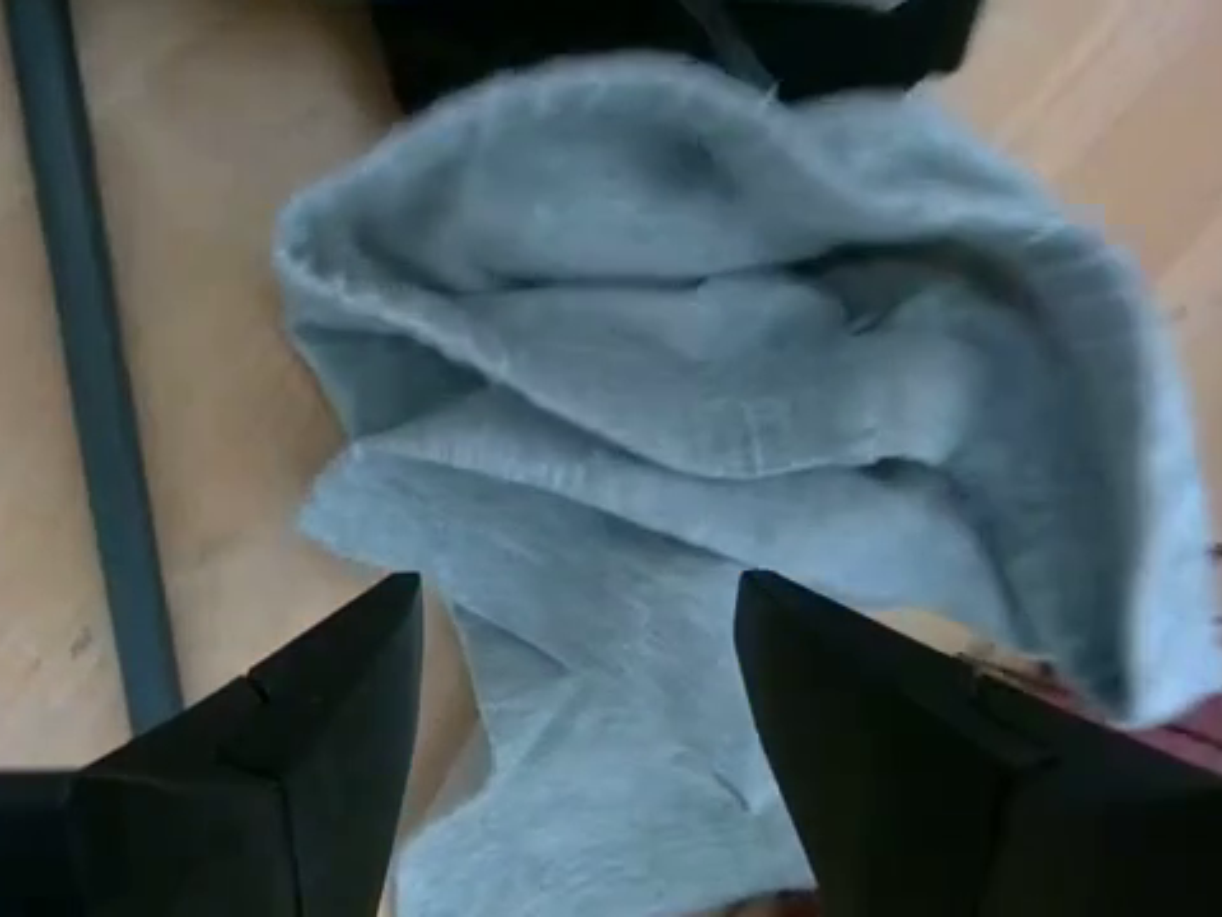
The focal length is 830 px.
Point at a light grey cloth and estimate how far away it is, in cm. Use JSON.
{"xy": [701, 383], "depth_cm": 13.1}
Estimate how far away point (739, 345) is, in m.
0.132
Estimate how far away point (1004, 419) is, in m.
0.125
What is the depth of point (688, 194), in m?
0.113
